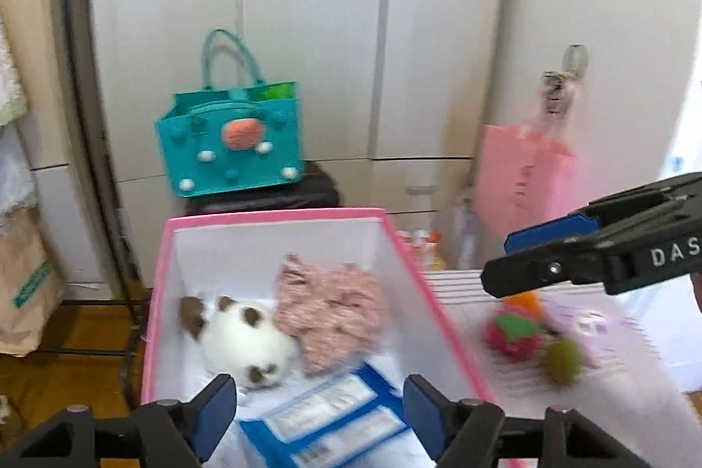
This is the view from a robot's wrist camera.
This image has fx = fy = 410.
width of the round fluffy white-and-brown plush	7 centimetres
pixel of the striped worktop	(640,387)
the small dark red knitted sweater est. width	no small dark red knitted sweater in view
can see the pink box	yes
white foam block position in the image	white foam block not found
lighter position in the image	no lighter visible
